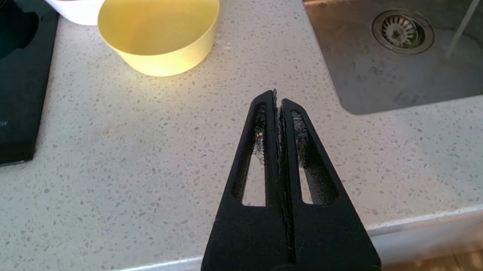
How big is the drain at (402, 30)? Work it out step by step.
Real size ≈ 11.5 cm
Edge pixels: (373, 21), (432, 41)
Size in pixels = √((432 − 373)² + (41 − 21)²) = 62 px
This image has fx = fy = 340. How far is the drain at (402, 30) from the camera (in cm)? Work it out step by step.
Distance from the camera = focal length × real size / size in pixels = 340 × 11.5 / 62 = 63.1 cm
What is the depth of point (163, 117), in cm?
33.0
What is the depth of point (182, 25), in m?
0.382
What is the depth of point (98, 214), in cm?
28.3
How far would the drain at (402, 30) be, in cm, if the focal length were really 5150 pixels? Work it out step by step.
Distance from the camera = focal length × real size / size in pixels = 5150 × 11.5 / 62 = 955.2 cm
